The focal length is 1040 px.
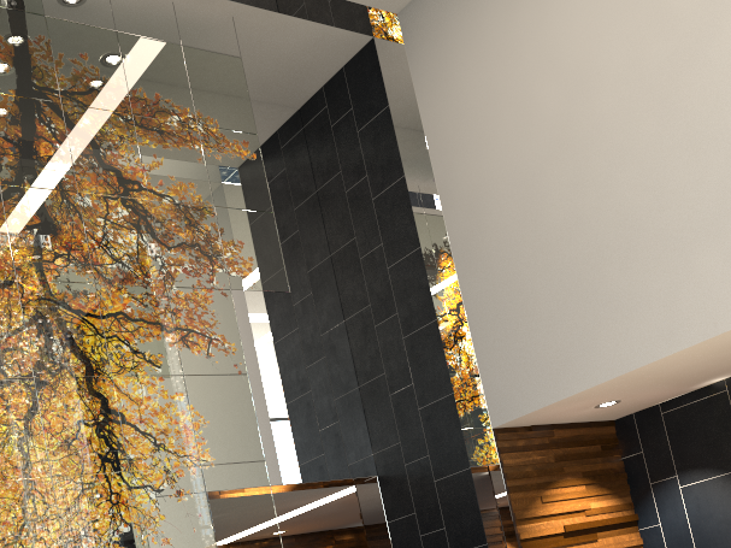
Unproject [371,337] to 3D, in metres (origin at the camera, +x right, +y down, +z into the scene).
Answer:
(0.05, 0.50, 8.23)

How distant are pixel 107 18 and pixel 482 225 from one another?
2837mm

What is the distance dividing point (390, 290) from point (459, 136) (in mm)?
1269

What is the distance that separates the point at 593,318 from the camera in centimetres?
647

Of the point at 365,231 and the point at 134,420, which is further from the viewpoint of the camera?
the point at 365,231

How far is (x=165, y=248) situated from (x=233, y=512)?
1689 mm

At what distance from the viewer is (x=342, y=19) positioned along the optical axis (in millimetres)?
8079

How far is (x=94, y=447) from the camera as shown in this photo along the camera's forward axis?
5.85m

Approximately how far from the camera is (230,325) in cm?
672

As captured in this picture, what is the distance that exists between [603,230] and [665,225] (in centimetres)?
45

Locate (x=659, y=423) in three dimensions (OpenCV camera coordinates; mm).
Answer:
(2173, 1080, 7537)

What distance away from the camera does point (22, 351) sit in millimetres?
5855

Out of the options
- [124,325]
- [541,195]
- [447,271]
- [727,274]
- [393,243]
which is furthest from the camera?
[393,243]

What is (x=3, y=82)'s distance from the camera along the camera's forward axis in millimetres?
6490

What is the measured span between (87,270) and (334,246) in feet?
9.02

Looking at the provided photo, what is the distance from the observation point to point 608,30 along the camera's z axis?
6542 mm

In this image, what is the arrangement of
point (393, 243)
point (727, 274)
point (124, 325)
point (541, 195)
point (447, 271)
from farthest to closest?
point (393, 243) > point (447, 271) > point (541, 195) > point (124, 325) > point (727, 274)

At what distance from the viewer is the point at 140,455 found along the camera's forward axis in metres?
5.99

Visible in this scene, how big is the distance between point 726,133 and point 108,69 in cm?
375

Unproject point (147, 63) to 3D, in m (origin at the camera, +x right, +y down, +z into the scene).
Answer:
(-1.38, -1.30, 7.17)

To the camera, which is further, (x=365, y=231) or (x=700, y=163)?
(x=365, y=231)

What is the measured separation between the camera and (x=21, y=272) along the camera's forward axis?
6.05 m
